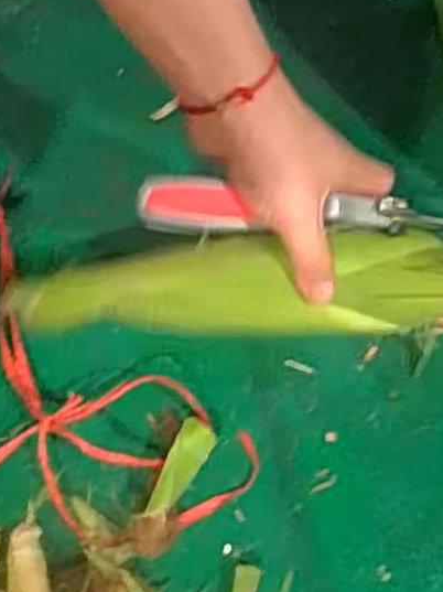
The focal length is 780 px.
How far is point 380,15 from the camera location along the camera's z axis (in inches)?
25.58

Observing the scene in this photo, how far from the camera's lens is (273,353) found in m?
0.538

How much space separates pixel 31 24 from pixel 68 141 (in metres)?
0.109

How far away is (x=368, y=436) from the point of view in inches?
20.96

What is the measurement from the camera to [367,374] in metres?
0.544

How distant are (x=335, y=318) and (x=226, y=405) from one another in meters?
0.129

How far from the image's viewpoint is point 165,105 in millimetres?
586

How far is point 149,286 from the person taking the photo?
16.06 inches

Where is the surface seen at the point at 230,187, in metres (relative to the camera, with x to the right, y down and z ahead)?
(0.004, -0.054, 0.397)

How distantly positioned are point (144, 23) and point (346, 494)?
12.67 inches

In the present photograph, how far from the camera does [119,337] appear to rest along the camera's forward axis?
53.2 cm

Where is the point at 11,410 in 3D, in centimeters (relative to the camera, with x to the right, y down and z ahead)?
(-14.0, 7.6, 50.3)

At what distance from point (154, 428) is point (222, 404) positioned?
0.164 ft

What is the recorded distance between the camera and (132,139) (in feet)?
1.917

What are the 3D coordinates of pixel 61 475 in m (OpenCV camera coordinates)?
(-0.104, 0.116, 0.489)

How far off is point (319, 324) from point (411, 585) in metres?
0.197

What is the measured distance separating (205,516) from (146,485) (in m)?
0.043

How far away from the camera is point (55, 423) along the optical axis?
480 mm
